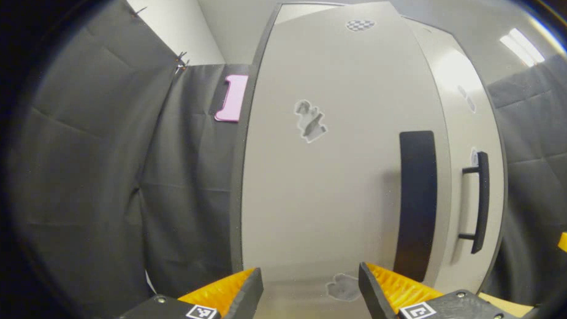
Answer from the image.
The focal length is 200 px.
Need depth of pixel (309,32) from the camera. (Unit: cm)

28.7 centimeters from the camera.

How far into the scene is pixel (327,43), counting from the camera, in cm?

Estimated at 25.6 centimeters.

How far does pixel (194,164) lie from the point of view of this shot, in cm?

The camera is 86.7 centimeters from pixel (194,164).

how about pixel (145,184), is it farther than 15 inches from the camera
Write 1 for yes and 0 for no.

1

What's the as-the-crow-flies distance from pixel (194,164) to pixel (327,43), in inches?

approx 32.2 inches

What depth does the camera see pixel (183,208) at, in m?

Depth: 0.782 meters.

